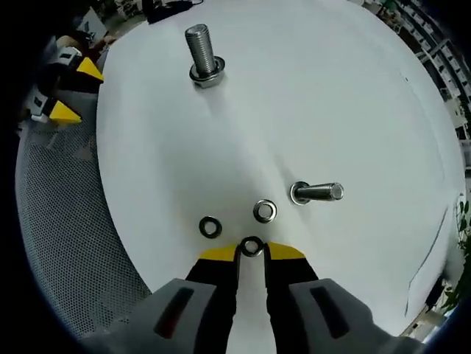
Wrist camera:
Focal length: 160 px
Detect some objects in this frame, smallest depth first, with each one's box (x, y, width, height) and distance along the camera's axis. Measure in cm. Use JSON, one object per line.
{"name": "silver metal bolt", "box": [290, 181, 54, 24], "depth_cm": 11.2}
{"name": "silver metal bolt", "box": [185, 24, 40, 64], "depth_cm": 12.2}

